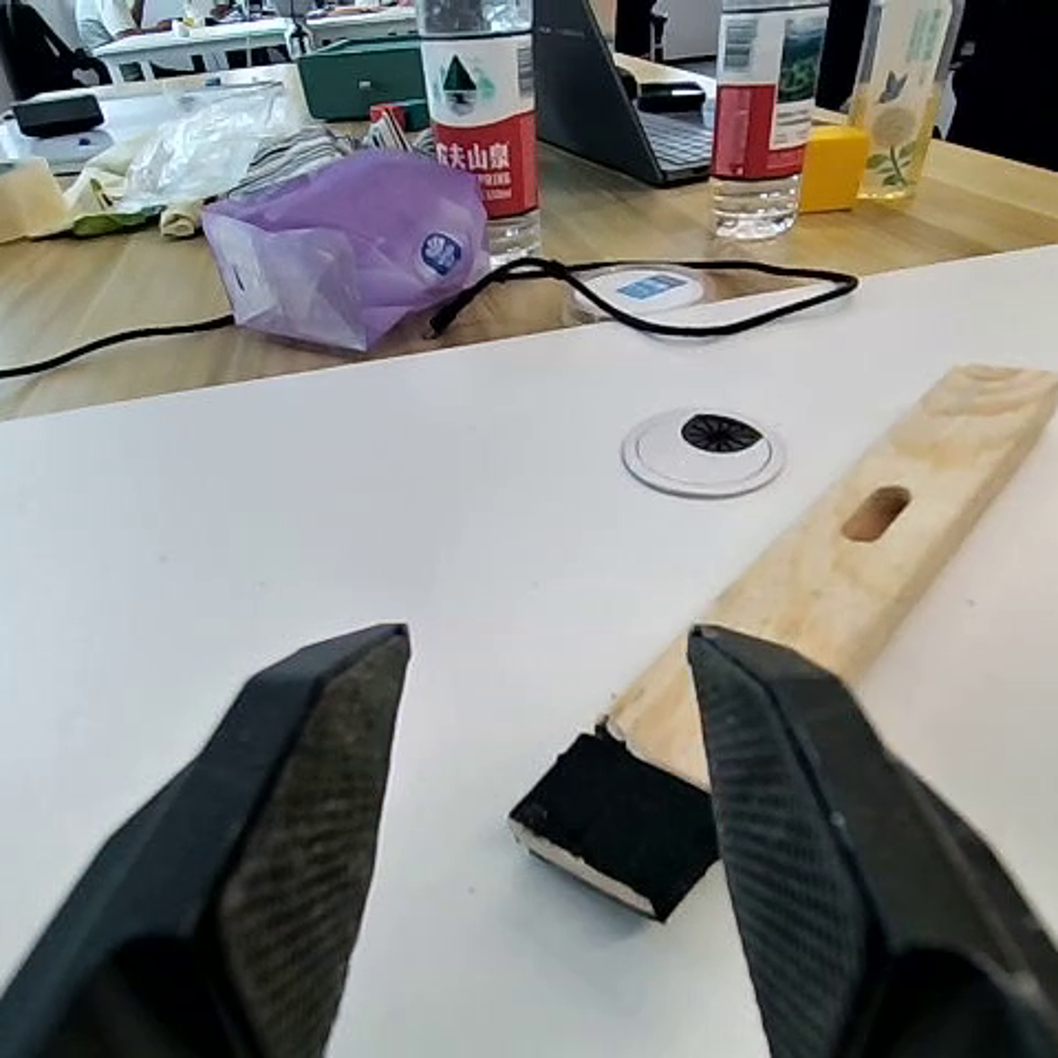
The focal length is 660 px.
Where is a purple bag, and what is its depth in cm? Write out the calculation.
Position in the image: (362, 243)
Opposite edges: (230, 298), (484, 208)
Apparent span = √((484 − 230)² + (298 − 208)²) = 269 px
True span ≈ 15.5 cm
Distance from the camera = focal length × true span / apparent span = 660 × 15.5 / 269 = 38.0 cm
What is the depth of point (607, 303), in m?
0.367
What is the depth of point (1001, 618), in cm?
18.6
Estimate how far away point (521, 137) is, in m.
0.398
